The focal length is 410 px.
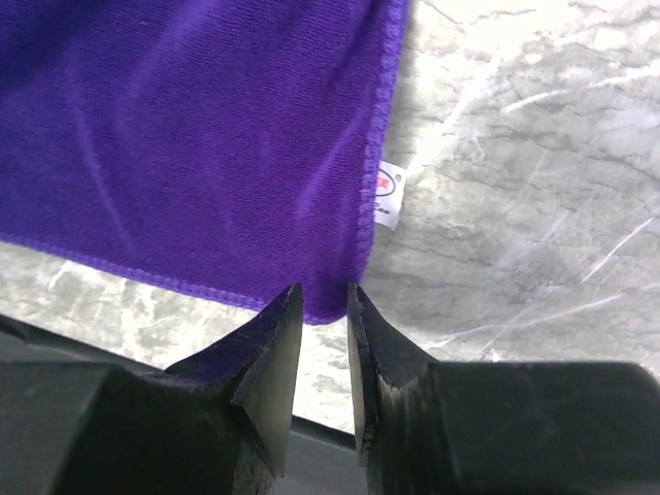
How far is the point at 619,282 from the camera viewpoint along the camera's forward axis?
148mm

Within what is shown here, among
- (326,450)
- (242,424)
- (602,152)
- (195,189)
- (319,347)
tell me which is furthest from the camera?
(326,450)

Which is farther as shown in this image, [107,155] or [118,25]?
[107,155]

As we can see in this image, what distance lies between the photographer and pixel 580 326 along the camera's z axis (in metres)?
0.159

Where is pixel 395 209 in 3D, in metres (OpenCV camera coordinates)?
(0.022, -0.013, 0.152)

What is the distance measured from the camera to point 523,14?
119mm

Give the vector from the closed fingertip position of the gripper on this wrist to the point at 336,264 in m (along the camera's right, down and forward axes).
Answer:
(0.005, -0.011, 0.009)

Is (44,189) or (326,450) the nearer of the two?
(44,189)

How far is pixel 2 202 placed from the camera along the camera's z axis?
17.9 cm

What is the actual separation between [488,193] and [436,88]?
4.1 cm

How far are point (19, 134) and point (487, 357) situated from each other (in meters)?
0.216

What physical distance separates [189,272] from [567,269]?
0.154 metres

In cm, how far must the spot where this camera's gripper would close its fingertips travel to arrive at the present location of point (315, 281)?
1.7

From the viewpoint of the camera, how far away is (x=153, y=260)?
0.180 metres

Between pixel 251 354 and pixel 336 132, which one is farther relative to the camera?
pixel 336 132

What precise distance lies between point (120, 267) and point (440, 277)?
0.142m

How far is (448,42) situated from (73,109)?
0.459 ft

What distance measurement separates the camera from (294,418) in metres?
0.212

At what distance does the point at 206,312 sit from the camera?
0.192 metres

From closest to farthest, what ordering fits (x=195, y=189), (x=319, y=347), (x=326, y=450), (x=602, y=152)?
(x=602, y=152), (x=195, y=189), (x=319, y=347), (x=326, y=450)

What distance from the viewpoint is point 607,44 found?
118 millimetres

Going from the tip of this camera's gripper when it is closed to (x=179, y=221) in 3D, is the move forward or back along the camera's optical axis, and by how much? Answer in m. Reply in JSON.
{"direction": "forward", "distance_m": 0.019}

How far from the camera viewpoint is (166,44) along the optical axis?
137 millimetres

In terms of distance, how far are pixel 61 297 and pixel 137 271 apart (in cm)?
5.9

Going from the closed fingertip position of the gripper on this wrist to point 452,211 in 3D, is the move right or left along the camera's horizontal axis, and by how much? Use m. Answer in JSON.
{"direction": "right", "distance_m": 0.047}

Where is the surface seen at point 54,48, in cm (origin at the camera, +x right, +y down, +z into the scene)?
(-10.3, -7.1, 14.6)

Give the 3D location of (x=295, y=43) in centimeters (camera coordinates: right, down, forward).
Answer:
(-1.4, -6.5, 12.9)
